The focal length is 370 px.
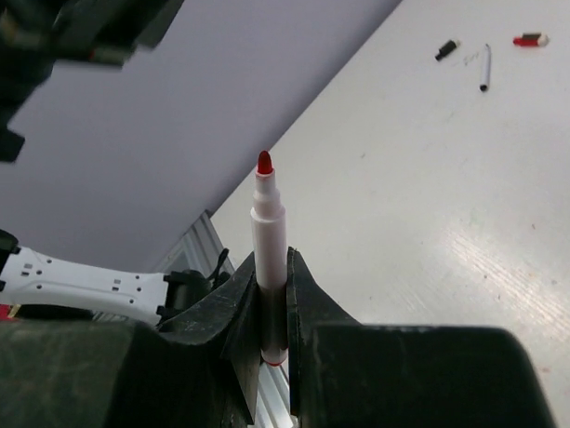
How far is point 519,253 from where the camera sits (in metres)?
0.398

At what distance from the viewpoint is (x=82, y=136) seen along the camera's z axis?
644 millimetres

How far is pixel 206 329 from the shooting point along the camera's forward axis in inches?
2.80

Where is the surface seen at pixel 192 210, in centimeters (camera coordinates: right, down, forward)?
(-20.6, -0.7, 82.3)

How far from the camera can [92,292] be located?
1.522ft

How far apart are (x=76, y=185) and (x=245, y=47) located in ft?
1.341

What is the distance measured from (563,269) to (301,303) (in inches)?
15.55

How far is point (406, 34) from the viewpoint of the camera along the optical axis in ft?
2.214

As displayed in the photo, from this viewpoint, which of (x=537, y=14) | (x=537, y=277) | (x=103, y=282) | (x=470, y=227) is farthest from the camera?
(x=537, y=14)

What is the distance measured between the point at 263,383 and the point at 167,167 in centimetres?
69.9

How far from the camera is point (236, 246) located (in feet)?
2.353

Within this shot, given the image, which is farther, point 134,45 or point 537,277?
point 537,277

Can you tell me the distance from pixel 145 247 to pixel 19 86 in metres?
0.653

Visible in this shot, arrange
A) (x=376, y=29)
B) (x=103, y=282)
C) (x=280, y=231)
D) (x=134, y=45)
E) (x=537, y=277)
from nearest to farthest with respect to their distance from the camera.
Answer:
(x=280, y=231)
(x=134, y=45)
(x=537, y=277)
(x=103, y=282)
(x=376, y=29)

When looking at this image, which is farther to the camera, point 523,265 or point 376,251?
point 376,251

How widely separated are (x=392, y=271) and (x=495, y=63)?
0.340 m

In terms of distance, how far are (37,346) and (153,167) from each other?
0.745m

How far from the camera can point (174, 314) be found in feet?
1.642

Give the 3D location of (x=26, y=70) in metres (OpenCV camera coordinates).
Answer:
(-0.143, -0.079, 0.202)

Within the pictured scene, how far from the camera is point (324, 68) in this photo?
0.772m

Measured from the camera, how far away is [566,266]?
36.6 centimetres

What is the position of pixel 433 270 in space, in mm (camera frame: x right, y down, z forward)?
(184, 70, 451)

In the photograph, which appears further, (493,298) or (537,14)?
(537,14)
